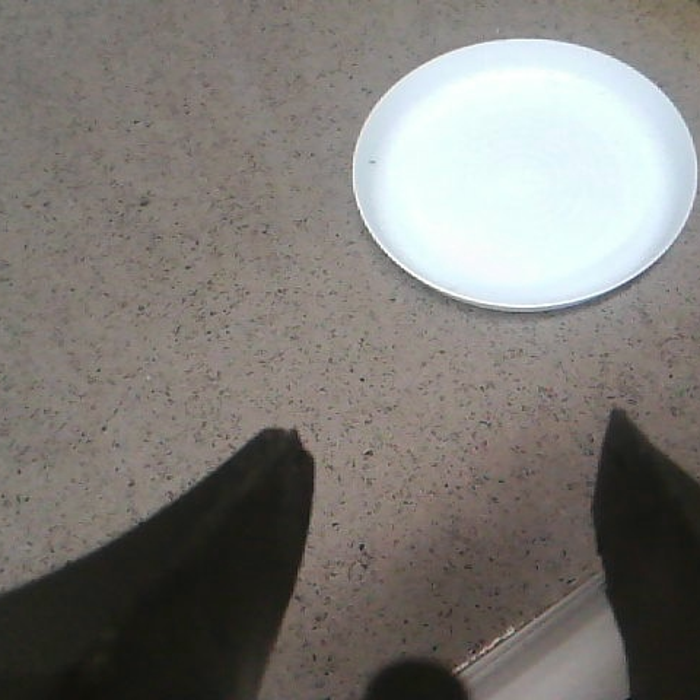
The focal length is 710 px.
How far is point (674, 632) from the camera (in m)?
0.09
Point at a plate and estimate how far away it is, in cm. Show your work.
Pixel: (525, 168)
Opposite edges: (353, 175), (696, 175)
Size in the image = 696 - 353 = 343 px
True size ~ 18.2 cm
Depth = focal length * true size / size in the image = 710 * 18.2 / 343 = 37.7 cm
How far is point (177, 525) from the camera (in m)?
0.09
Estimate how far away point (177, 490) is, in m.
0.33
